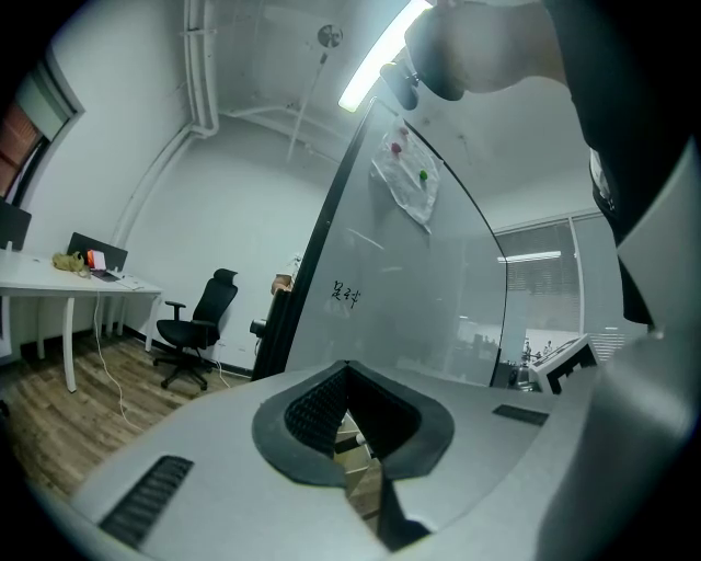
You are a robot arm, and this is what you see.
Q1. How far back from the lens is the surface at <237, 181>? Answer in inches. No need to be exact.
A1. 69in

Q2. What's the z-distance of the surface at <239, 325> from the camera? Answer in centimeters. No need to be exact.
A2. 171cm

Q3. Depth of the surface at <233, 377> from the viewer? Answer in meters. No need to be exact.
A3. 1.44m

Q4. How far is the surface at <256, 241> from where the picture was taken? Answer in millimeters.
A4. 1877mm

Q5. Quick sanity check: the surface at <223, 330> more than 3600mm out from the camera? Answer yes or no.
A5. no

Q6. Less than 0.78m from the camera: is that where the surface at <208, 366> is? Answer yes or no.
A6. no

